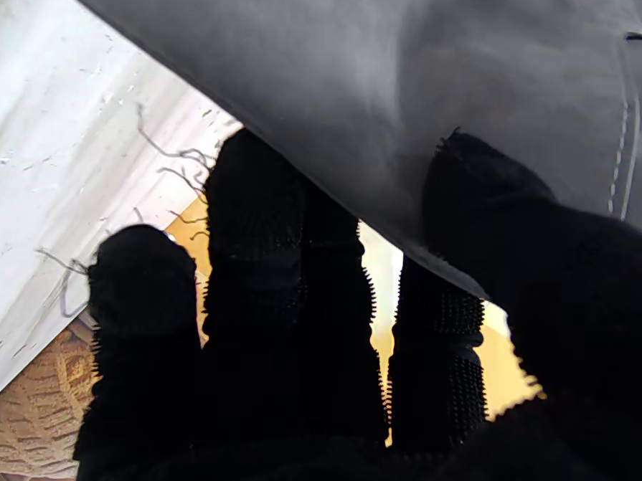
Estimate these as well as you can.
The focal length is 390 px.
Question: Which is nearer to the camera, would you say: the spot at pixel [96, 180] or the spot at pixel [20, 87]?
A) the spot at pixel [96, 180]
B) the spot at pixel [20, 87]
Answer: B

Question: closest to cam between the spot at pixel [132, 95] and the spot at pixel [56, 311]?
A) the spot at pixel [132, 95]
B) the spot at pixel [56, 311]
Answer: A

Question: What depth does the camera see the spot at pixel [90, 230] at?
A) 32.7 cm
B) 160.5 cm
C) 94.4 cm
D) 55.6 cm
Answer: A

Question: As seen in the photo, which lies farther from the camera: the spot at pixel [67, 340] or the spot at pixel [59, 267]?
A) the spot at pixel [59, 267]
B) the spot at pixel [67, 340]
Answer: B

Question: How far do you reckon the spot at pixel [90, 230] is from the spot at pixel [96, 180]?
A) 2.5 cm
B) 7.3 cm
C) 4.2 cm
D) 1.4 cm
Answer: B

